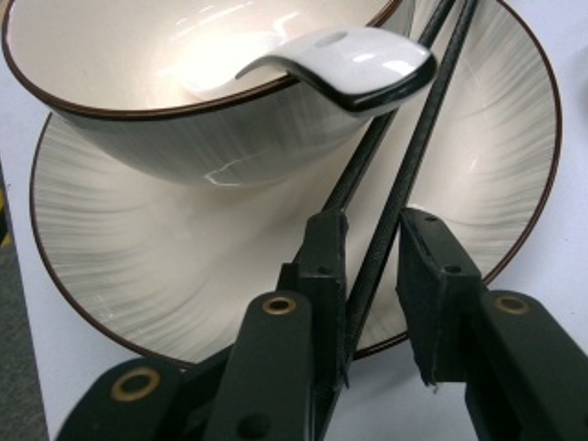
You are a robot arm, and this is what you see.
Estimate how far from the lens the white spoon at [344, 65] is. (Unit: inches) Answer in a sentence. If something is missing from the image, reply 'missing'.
Along the camera's viewing axis, the white spoon at [344, 65] is 2.5 in out.

